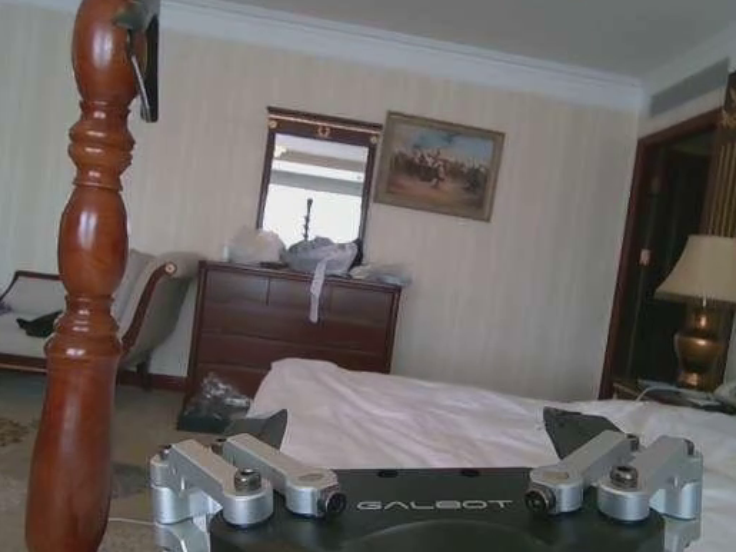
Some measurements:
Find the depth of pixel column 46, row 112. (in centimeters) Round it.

362 cm.

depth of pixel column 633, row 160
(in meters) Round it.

3.91 m.

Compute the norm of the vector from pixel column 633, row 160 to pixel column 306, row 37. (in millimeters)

2399 mm.

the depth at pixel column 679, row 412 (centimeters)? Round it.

166 cm.

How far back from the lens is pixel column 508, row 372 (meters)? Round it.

3.89 m.

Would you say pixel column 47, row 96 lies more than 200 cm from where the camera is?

Yes.

